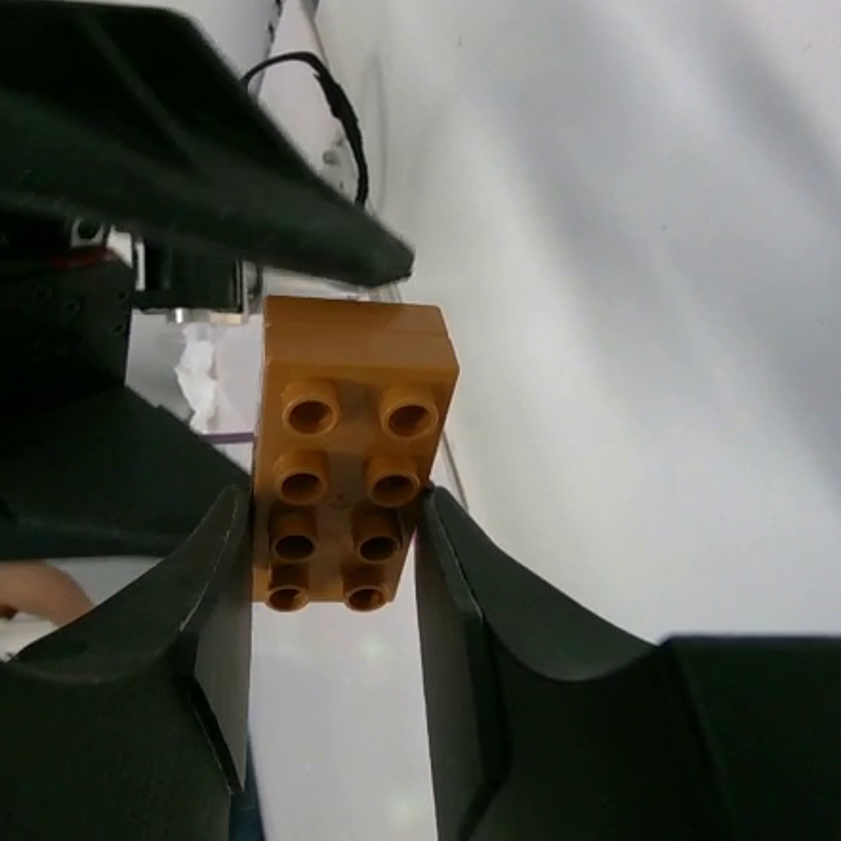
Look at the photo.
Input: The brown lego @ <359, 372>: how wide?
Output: Best guess: 31mm.
